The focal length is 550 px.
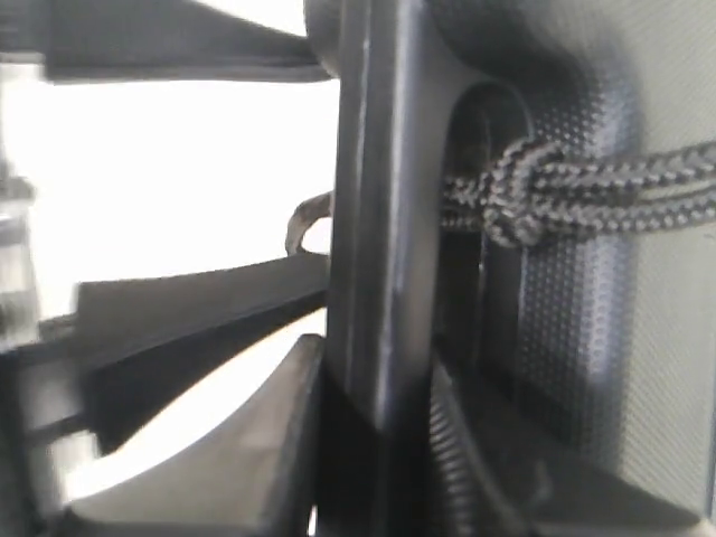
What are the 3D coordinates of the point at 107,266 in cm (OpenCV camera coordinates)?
(-13.9, 1.1, 31.1)

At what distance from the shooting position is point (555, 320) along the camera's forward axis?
0.097 metres

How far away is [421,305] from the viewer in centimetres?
9.7

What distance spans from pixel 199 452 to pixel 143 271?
0.844 ft

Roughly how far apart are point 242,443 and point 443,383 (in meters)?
0.035

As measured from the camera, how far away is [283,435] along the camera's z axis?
0.248 feet

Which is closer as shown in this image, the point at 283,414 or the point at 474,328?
the point at 283,414

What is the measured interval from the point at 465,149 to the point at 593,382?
48 millimetres

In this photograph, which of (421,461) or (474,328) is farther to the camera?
(474,328)

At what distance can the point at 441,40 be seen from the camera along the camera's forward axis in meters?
0.096

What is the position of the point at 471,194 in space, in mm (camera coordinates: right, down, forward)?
(21, -10, 103)

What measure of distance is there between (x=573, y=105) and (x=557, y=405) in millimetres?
52

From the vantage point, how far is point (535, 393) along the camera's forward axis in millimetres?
98

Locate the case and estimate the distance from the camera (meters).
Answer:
[382, 168], 0.093 meters

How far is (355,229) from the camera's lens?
9.5 centimetres

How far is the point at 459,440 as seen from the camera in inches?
3.07

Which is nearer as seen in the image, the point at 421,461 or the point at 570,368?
the point at 421,461

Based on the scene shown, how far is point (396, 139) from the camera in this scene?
0.093 meters
